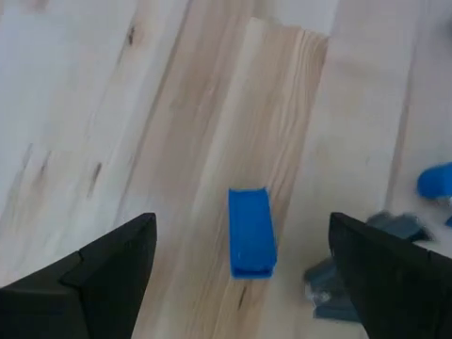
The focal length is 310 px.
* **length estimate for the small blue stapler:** 3.7 cm.
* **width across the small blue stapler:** 1.7 cm.
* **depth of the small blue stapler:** 12.1 cm.
